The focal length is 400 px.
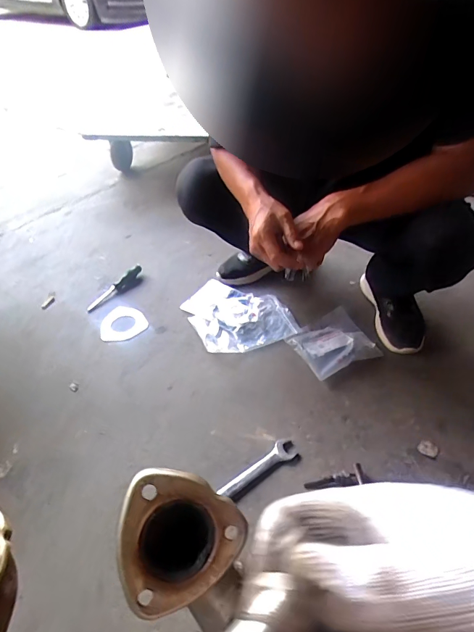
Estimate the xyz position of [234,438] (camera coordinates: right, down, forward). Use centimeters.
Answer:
(-0.5, 22.8, 75.7)

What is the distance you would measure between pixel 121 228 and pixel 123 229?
1.0 centimetres

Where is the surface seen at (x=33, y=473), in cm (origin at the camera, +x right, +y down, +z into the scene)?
(-36.6, 28.4, 72.8)

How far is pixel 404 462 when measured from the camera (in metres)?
0.717

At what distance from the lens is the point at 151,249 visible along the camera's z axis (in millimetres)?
1261

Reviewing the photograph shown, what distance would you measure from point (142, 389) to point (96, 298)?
1.159 ft

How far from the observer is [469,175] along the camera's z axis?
0.647m

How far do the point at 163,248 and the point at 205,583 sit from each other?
40.84 inches

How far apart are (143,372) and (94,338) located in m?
0.176

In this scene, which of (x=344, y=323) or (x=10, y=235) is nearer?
(x=344, y=323)

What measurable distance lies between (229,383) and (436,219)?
488 millimetres

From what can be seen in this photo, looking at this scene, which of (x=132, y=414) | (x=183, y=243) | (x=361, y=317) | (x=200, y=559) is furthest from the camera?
(x=183, y=243)

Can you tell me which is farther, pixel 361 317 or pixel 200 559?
pixel 361 317

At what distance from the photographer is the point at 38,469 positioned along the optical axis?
2.408 ft

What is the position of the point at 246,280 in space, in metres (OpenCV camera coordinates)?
(0.026, -0.095, 1.066)

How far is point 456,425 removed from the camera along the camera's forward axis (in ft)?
2.521

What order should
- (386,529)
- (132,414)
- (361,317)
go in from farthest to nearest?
1. (361,317)
2. (132,414)
3. (386,529)

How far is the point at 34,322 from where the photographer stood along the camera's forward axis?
1.009 meters

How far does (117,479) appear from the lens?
70.3 cm

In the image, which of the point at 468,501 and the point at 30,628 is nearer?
the point at 468,501

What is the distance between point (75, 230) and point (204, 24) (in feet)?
2.994

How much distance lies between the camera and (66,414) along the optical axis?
31.69 inches

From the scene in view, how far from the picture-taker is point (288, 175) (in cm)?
91.7
